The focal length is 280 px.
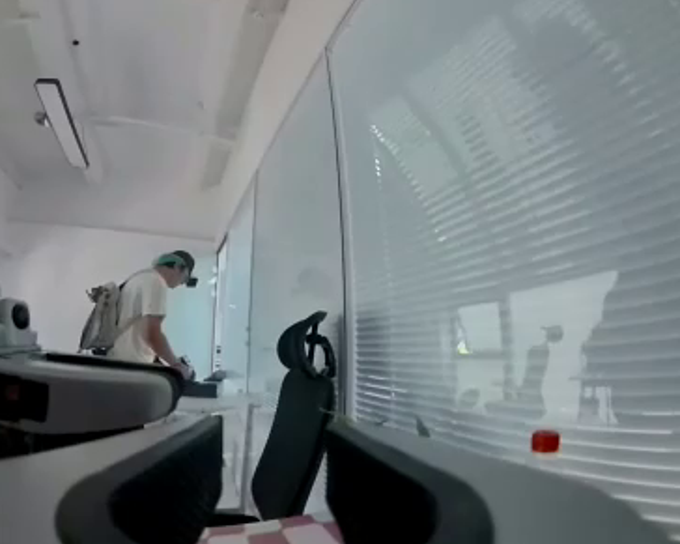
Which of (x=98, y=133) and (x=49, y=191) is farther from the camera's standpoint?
(x=49, y=191)

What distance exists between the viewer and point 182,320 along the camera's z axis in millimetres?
3140

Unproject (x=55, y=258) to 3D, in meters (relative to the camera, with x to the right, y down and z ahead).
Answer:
(-3.503, -0.214, 2.428)

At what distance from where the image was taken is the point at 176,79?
1.989 metres

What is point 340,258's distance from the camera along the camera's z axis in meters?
0.903

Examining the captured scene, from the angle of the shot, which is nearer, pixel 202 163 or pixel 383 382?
pixel 383 382

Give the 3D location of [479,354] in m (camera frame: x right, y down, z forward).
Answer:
(0.255, 0.144, 0.490)

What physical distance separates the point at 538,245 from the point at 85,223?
4259 mm

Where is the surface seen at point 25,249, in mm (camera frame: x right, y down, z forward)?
(-3902, -350, 2211)

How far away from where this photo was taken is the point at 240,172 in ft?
7.975

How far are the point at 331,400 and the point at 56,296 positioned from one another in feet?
12.559

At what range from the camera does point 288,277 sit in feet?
4.131

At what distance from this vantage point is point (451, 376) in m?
0.531

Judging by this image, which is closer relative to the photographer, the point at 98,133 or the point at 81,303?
the point at 98,133

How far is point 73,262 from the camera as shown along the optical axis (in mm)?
2556

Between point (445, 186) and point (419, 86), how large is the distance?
0.292 meters

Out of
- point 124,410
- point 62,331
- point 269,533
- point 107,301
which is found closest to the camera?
point 124,410

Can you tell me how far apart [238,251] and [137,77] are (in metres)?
1.870

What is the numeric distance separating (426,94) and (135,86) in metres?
2.722

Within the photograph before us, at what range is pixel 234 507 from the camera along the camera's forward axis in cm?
81.2

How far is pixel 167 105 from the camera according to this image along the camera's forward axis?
2228 mm

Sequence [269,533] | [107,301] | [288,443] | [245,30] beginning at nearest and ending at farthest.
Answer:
1. [269,533]
2. [288,443]
3. [107,301]
4. [245,30]

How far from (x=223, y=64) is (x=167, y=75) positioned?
0.534m
